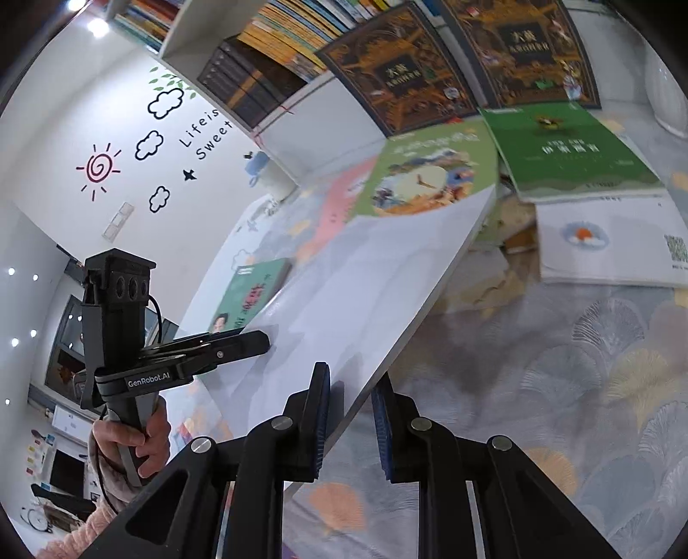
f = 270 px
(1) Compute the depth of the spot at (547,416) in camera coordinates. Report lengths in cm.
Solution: about 11.4 centimetres
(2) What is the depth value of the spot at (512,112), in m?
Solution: about 0.229 metres
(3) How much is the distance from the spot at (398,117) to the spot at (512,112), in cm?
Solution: about 22.4 centimetres
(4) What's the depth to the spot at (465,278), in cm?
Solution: about 19.1 centimetres
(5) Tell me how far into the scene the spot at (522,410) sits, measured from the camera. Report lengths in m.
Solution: about 0.127 metres
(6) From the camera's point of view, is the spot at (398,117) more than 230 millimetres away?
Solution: yes
